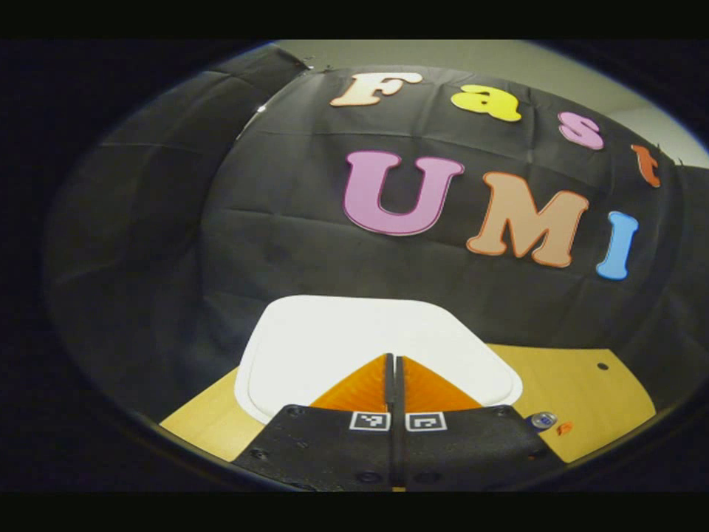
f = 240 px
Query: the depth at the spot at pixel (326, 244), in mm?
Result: 699 mm.
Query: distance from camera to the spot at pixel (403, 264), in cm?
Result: 66.0 cm.
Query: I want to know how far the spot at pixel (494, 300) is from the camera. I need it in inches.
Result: 23.3 in.
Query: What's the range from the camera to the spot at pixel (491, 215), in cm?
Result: 53.4 cm.
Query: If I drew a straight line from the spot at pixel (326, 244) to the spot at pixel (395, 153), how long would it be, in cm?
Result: 36.6 cm.
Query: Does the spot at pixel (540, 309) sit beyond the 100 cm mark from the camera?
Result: No.
